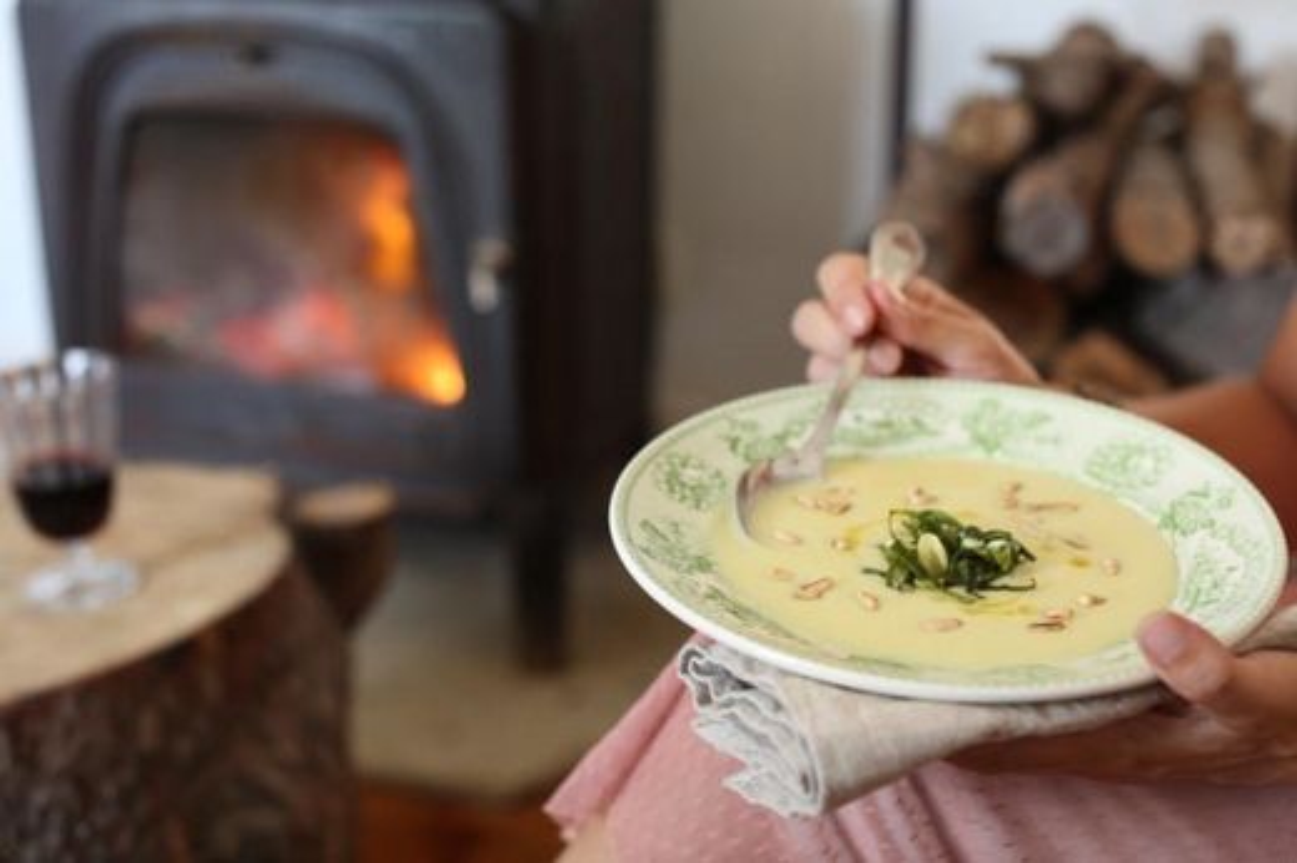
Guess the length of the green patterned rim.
approximately 24.9 cm
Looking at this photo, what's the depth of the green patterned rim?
approximately 99.1 cm
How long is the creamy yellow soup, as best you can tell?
approximately 16.5 cm
